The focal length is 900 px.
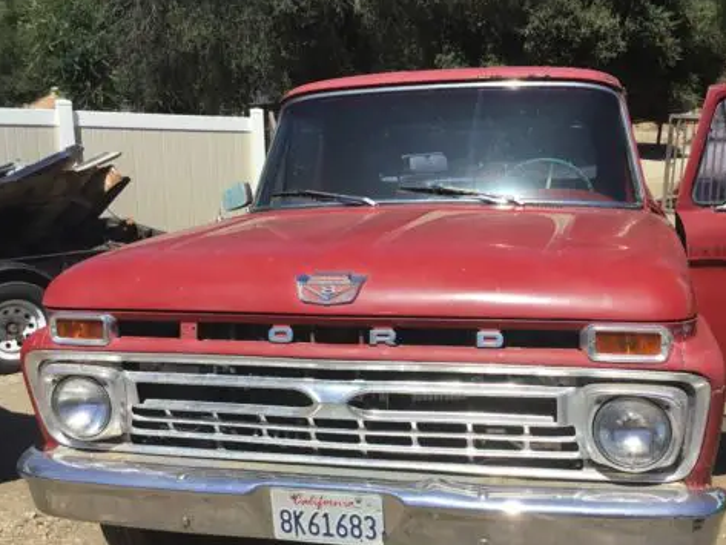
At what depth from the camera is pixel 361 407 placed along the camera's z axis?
281 cm

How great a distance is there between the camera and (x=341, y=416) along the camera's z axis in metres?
2.81

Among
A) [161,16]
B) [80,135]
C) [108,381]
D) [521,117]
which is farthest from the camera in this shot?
[161,16]

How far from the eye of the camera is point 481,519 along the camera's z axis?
262cm

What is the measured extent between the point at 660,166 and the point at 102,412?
79.8 ft

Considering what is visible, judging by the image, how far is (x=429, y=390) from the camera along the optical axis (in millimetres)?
2695

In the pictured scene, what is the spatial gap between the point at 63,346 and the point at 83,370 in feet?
0.36

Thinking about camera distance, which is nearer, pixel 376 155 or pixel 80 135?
pixel 376 155

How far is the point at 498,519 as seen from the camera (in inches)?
103

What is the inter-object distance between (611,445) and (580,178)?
154cm

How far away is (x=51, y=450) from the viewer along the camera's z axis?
3.16 metres

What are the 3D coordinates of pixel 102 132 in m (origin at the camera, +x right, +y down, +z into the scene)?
(-3.18, -1.70, 11.14)

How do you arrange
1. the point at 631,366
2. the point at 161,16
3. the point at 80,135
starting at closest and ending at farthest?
the point at 631,366 → the point at 80,135 → the point at 161,16

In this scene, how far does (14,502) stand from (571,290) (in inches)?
134

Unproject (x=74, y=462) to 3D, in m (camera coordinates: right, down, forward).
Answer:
(-0.97, 0.64, 3.05)

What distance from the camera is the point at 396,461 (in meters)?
2.82

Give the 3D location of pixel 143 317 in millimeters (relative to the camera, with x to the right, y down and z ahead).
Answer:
(-719, 146, 2981)

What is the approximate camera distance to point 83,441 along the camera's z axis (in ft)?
10.2

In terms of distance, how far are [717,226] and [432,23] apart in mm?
13922

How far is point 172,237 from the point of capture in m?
3.70

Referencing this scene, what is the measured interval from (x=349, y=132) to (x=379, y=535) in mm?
2105

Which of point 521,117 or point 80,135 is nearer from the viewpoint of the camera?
point 521,117

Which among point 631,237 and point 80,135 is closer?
point 631,237
